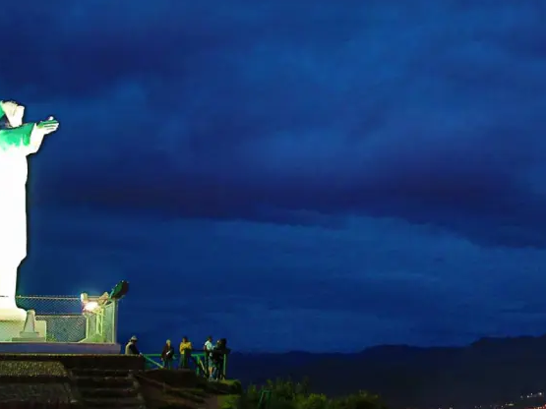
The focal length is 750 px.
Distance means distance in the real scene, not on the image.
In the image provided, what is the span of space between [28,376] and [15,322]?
544 cm

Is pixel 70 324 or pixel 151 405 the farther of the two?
pixel 70 324

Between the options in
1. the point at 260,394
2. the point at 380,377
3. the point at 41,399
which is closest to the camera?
the point at 41,399

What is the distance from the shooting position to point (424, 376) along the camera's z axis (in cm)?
5721

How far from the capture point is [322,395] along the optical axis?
1735 centimetres

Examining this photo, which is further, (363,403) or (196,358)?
(196,358)

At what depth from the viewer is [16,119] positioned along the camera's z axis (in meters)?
22.3

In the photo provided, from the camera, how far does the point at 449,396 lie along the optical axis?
50664mm

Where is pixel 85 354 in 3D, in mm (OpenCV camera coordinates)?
(-4381, 3534, 17879)

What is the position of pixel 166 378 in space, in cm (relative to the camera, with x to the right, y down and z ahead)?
(-251, 413, 1788)

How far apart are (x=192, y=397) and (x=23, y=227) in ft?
26.2

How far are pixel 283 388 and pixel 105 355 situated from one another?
485cm

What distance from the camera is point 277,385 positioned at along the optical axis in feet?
66.1

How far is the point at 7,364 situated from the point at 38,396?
123 inches

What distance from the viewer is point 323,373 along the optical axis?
54.2m

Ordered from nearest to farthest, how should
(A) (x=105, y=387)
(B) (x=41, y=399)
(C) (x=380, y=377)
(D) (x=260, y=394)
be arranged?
(B) (x=41, y=399) → (A) (x=105, y=387) → (D) (x=260, y=394) → (C) (x=380, y=377)

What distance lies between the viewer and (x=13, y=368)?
15.7 meters

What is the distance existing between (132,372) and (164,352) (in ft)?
12.0

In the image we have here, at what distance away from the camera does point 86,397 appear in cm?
1492

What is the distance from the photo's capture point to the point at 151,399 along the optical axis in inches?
617

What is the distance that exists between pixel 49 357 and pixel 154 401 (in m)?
3.11

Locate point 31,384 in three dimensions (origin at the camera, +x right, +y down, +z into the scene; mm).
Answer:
(-4498, 3402, 14375)
